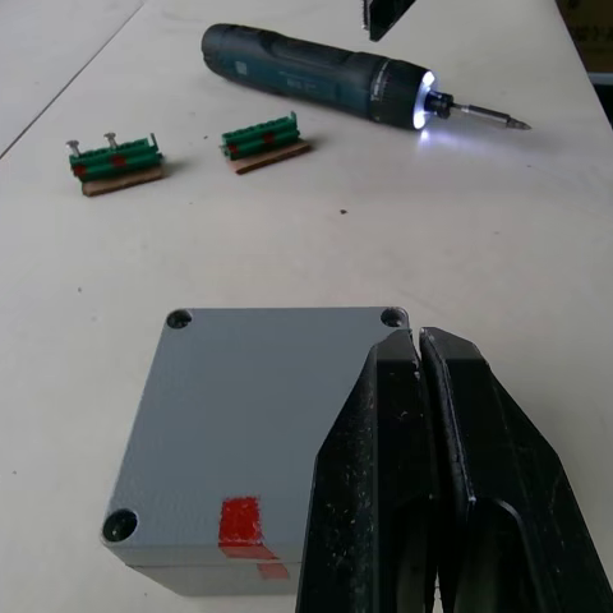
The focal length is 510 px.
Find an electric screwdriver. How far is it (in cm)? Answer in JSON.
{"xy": [385, 90], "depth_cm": 30.2}
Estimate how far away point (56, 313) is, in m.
0.229
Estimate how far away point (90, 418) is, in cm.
19.5
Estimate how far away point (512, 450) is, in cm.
6.4
